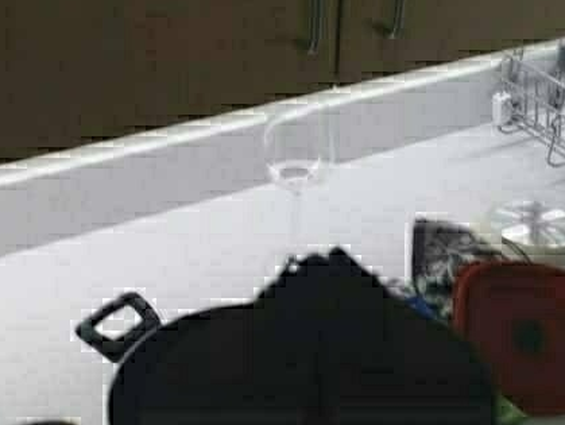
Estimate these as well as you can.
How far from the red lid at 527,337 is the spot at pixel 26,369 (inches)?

19.1 in

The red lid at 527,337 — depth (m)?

0.850 m

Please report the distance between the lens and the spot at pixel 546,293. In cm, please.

86.6 cm

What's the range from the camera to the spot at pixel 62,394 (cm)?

80.3 cm

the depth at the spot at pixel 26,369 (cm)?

82.8 cm

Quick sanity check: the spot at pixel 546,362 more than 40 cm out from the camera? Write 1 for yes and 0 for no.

1

